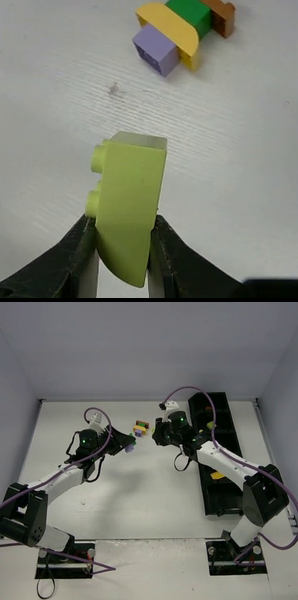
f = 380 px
Prompt: Where along the depth axis is the lime brick at pixel [128, 199], counting from the camera?
1: 28 mm
2: 122 mm
3: 58 mm
4: 13 mm
Response: 2

Prompt: From where this photo was taken, how far away is point [11, 52]?
1: 92 mm
2: 720 mm
3: 183 mm
4: 363 mm
Response: 4

Prompt: Point [280, 17] is less than 530 mm from camera, true?
1: Yes
2: No
Response: 1

Prompt: How far does point [48, 14] lie from the point of view of this shot?
1: 365 mm
2: 713 mm
Response: 1

Prompt: Next, the distance between the lime brick at pixel [128, 199] and point [128, 48].
1: 245 mm
2: 347 mm
Response: 1

Prompt: With point [137, 251] as zero, what's the depth of point [132, 297]?
1: 43 mm
2: 169 mm
3: 85 mm
4: 21 mm
Response: 2

Prompt: What distance is point [101, 51] from the camera at?
1: 657 mm
2: 346 mm
Response: 2

Prompt: From this vantage point, how far off is point [128, 48]?
1: 342 mm
2: 2473 mm
3: 661 mm
4: 1279 mm
Response: 1

